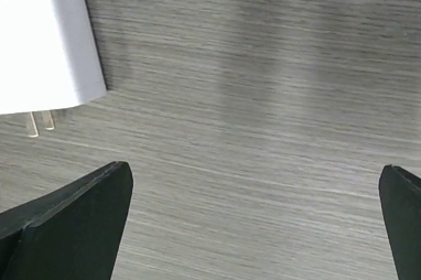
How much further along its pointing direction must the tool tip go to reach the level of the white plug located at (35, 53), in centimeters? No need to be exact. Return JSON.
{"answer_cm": 7}

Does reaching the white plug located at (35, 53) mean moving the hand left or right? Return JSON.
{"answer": "left"}

